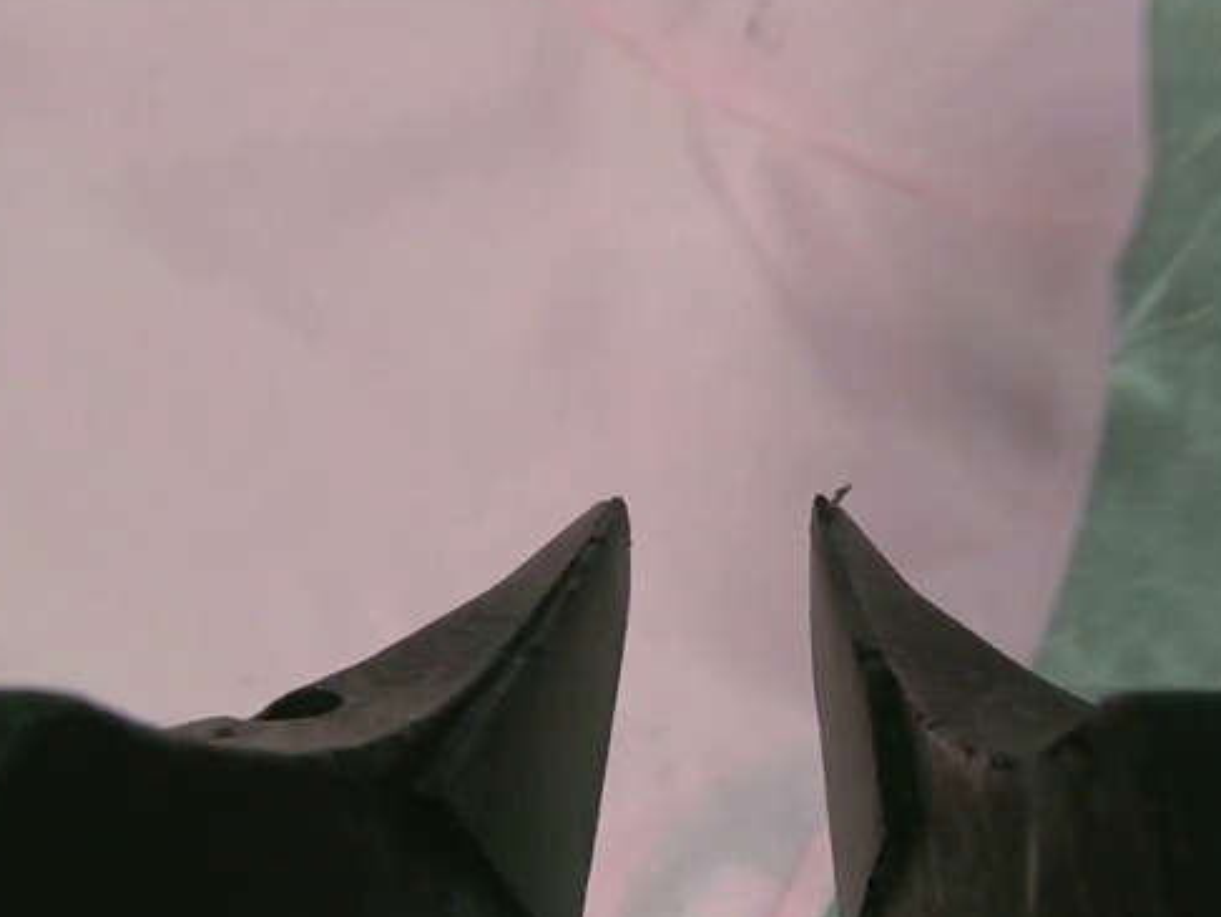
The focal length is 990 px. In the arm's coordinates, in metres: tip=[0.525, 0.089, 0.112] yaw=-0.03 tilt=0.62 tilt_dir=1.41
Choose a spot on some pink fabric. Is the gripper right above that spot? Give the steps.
Pink fabric: pixel (438, 189)
Where the gripper would land: (698, 386)
Offset right in the image ≈ -0.056 m
Offset up in the image ≈ 0.046 m
Image right, in the arm's axes = (cos(yaw), sin(yaw)) = (cos(-0.03), sin(-0.03)) = (1.000, -0.030)
Image up, in the arm's axes = (-sin(yaw), cos(yaw)) = (0.030, 1.000)
Move = offset right × image right + offset up × image up = -0.056 × (1.000, -0.030) + 0.046 × (0.030, 1.000) = (-0.055, 0.048) m
New position = tip + move = (0.525, 0.089) + (-0.055, 0.048) = (0.470, 0.137) m
Length of the move = √((-0.055)² + 0.048²) = 0.073 m
Lined up (within 0.02 m)? 0.073 ≥ 0.02, so no
